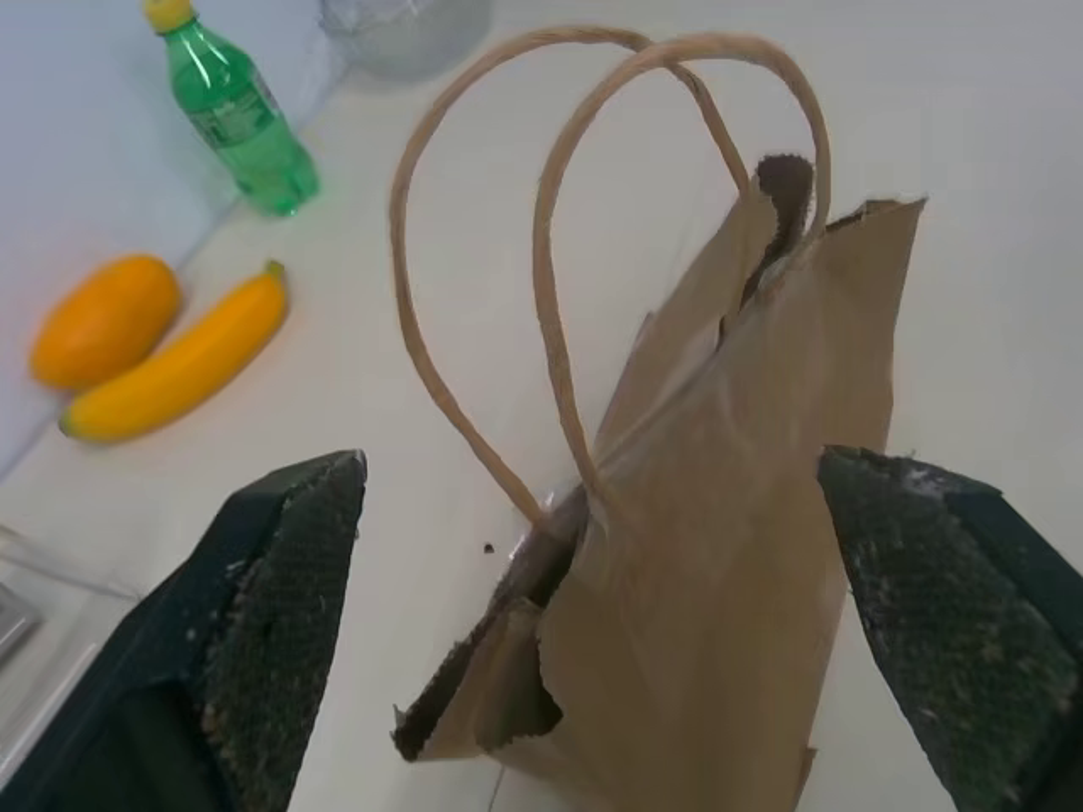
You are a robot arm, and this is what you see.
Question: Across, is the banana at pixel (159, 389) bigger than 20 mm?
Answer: yes

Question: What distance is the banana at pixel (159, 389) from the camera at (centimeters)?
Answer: 42 cm

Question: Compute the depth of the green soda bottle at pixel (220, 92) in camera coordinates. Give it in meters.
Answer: 0.46 m

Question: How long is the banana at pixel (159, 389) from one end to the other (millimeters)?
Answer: 154 mm

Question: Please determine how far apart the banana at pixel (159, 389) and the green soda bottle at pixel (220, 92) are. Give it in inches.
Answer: 8 in

